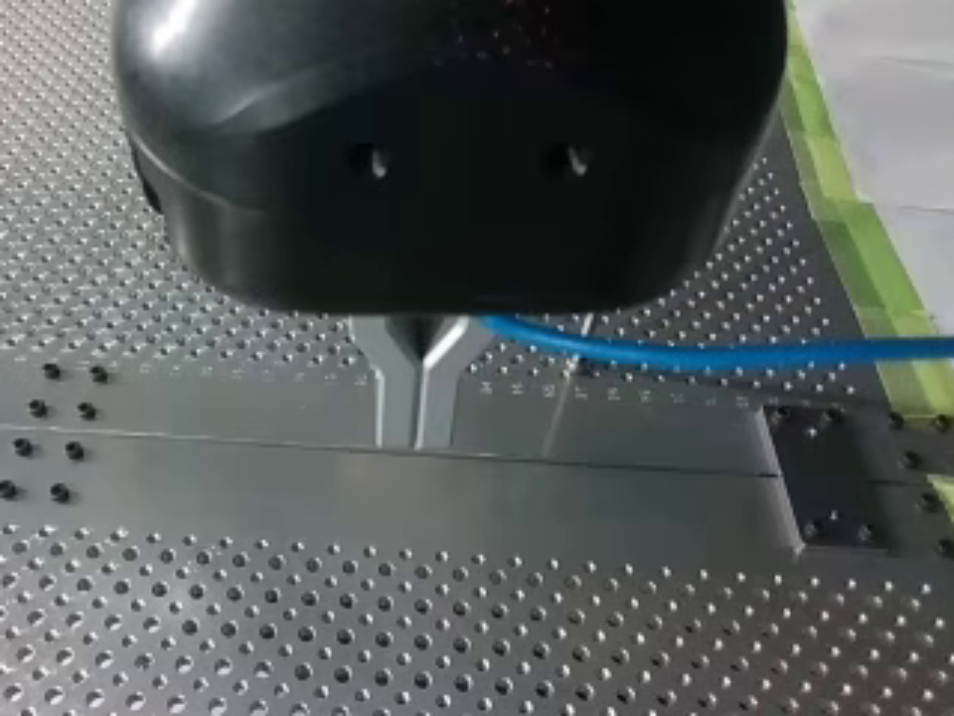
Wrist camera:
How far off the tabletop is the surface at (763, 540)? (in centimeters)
0.0
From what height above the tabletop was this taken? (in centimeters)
44.0
